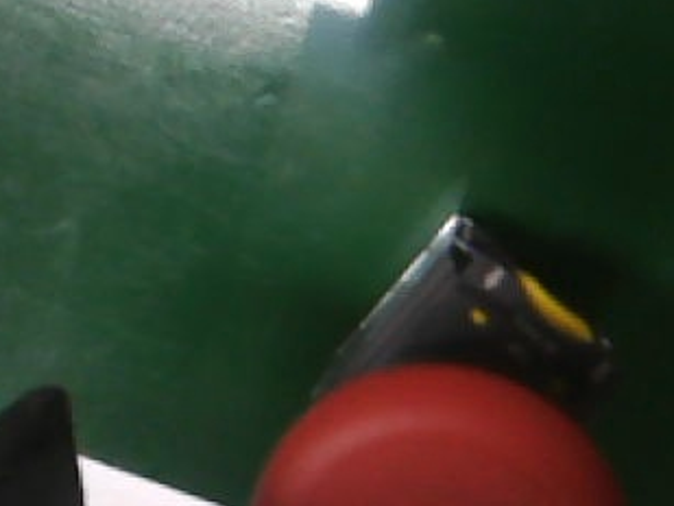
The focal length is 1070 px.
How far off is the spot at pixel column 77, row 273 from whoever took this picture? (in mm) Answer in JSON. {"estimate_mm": 188}
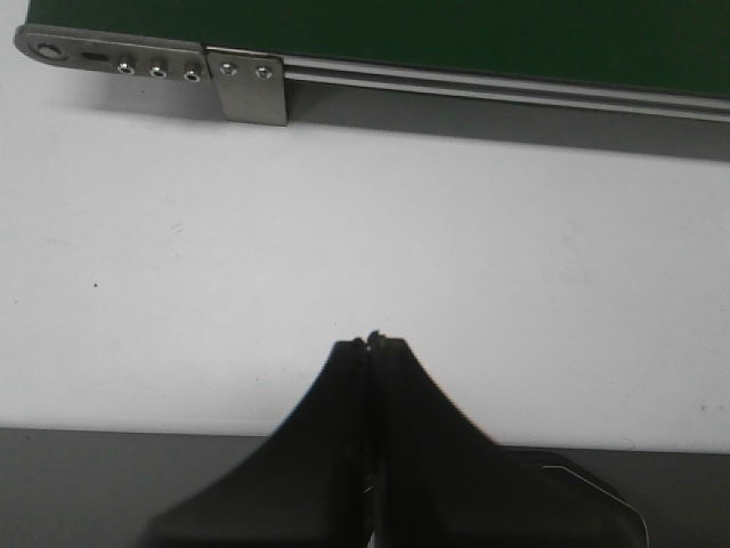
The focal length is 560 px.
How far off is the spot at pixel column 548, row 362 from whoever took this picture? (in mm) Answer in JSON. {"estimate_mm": 305}
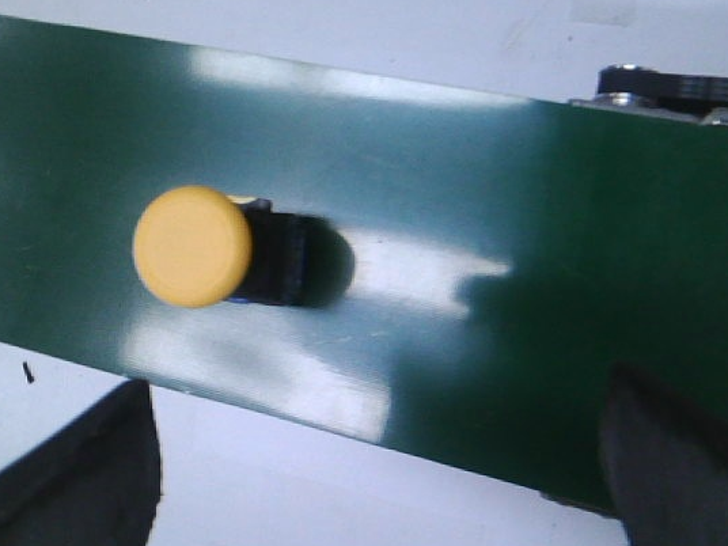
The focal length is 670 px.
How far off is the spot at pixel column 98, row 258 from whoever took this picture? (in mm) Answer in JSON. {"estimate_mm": 295}
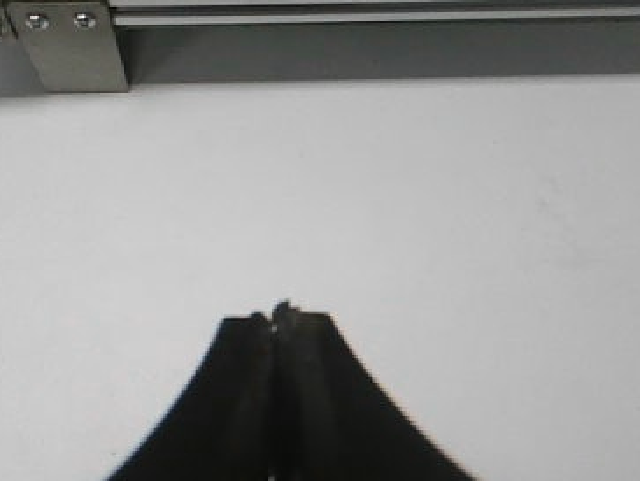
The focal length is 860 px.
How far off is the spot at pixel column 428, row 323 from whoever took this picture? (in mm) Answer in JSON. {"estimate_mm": 329}
